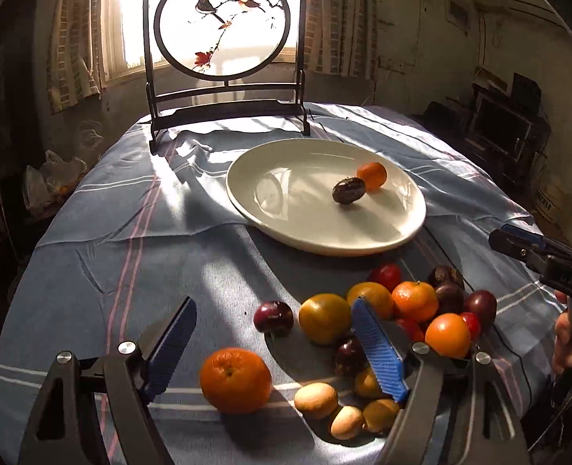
Between the framed bird screen at pixel (223,40) and the blue striped tablecloth at pixel (139,262), the greater distance from the camera belongs to the framed bird screen.
Straight-line distance, the mandarin at pixel (372,175) to pixel (143,189): 13 in.
From the viewpoint of this photo, the dark plum at pixel (273,318) is 6 in away.
